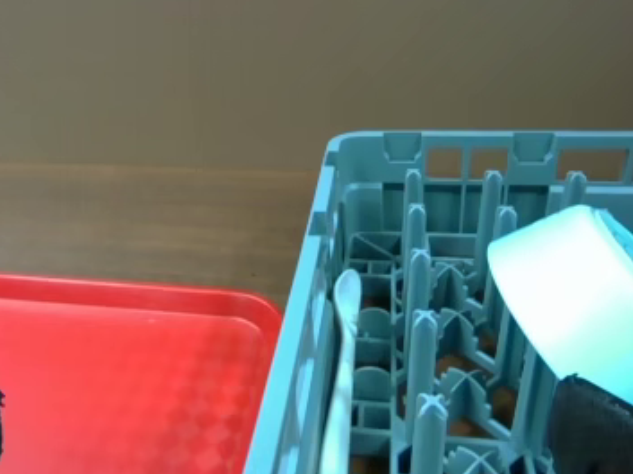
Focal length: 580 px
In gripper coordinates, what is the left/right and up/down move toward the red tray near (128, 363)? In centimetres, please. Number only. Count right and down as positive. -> [-9.7, 19.3]
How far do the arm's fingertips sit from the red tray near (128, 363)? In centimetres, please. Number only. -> 31.6
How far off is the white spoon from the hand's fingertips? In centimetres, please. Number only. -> 28.2
